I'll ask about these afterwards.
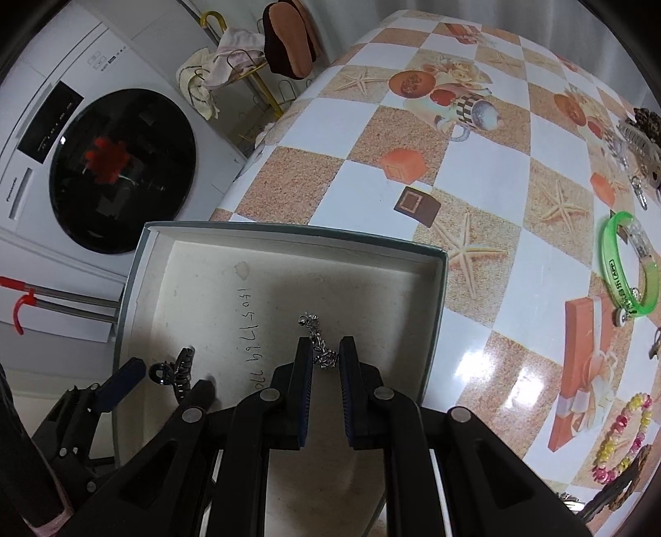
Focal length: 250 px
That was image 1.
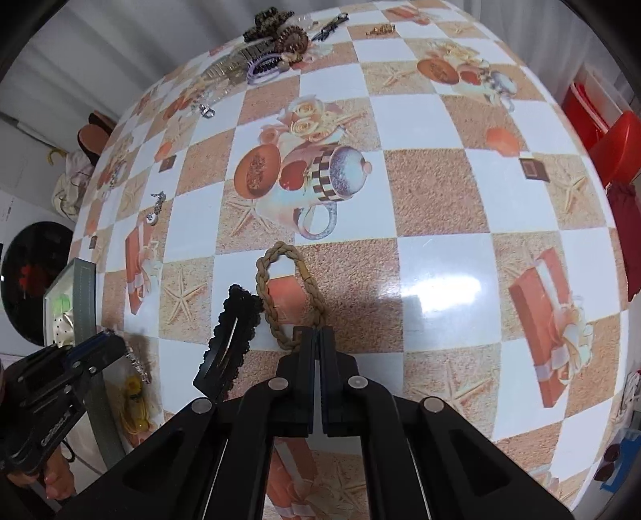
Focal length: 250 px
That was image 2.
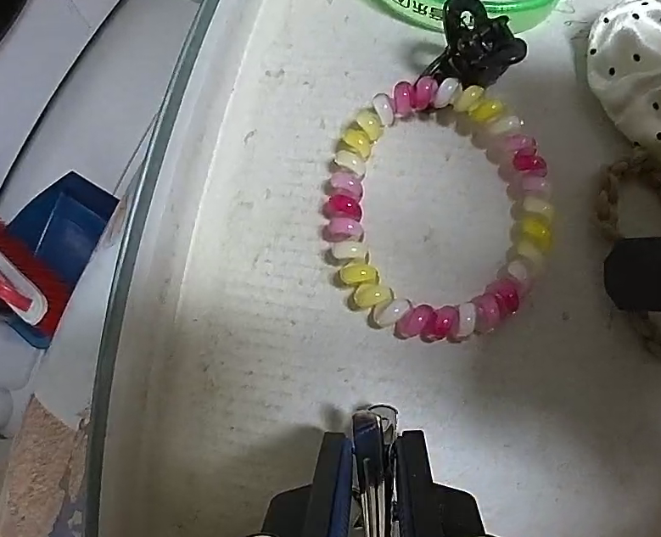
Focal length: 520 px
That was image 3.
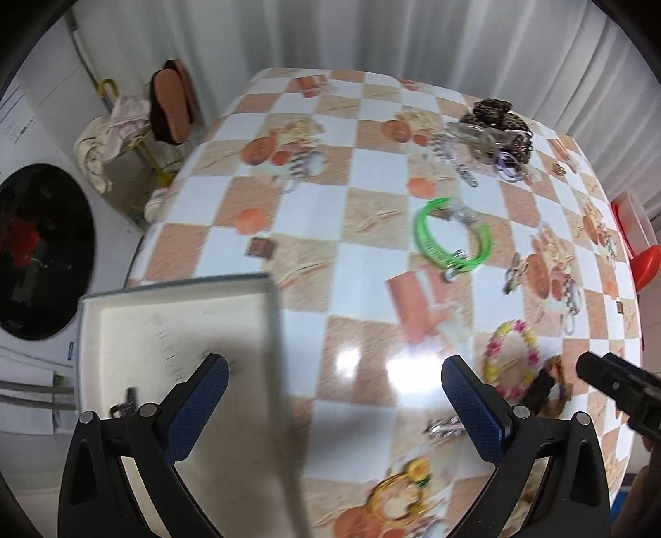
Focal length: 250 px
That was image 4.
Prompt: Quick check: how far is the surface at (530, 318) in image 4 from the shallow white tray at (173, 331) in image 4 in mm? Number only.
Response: 334

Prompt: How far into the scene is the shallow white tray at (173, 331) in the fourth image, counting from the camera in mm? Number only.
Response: 186

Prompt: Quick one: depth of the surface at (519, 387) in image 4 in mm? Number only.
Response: 174

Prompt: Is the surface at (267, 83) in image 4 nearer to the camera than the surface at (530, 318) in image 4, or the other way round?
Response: surface at (530, 318) in image 4

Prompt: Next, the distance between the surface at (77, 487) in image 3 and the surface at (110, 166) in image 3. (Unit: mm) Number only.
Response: 761

